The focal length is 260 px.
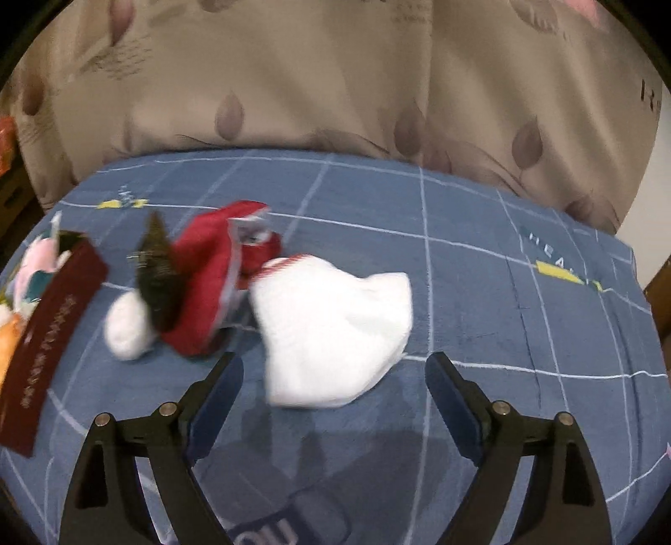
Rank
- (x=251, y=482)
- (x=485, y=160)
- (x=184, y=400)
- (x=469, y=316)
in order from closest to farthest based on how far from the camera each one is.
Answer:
(x=184, y=400) → (x=251, y=482) → (x=469, y=316) → (x=485, y=160)

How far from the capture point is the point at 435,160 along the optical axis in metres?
0.31

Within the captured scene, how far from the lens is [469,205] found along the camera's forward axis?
26.7 cm

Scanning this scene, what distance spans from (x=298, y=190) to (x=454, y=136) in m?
0.23

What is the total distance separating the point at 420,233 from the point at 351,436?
0.18 m

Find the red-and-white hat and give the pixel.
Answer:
[197, 289]

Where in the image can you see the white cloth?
(336, 323)

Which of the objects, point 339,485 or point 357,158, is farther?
point 357,158

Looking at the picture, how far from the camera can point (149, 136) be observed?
32.8cm

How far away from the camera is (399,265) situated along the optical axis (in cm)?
20.0

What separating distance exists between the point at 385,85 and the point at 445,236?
202 mm

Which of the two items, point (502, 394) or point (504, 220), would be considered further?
point (504, 220)

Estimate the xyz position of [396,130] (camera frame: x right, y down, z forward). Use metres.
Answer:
(0.081, -0.201, 0.287)

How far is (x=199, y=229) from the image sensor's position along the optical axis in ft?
0.47

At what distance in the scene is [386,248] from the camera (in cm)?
21.2

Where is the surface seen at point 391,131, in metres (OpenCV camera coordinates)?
(0.075, -0.201, 0.293)

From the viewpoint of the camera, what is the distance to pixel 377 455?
11.2 cm

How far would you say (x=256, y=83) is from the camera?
26.2 cm

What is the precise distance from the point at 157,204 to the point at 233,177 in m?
0.10
